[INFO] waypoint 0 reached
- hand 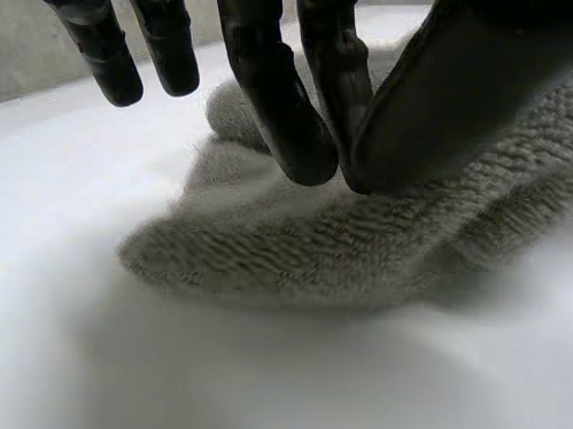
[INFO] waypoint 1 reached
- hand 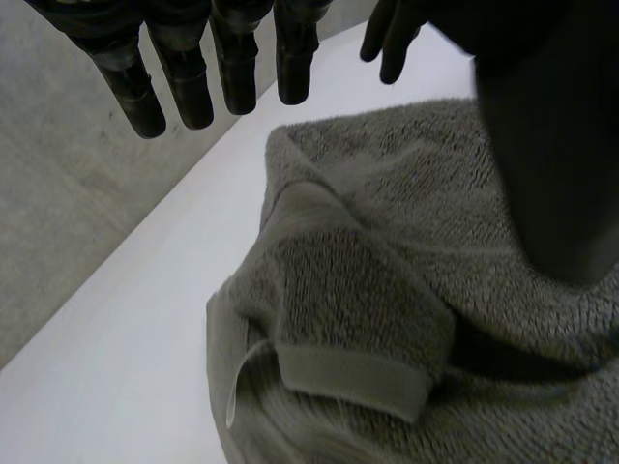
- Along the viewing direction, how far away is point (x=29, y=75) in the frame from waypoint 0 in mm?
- 549 mm
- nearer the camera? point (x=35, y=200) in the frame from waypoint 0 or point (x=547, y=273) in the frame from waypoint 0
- point (x=547, y=273) in the frame from waypoint 0
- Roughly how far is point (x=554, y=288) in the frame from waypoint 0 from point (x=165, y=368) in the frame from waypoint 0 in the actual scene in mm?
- 125 mm
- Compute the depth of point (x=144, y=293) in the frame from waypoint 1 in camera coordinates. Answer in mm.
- 487 mm
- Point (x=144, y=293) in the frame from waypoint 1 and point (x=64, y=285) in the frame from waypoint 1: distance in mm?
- 247 mm
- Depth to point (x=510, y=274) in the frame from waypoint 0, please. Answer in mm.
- 150 mm
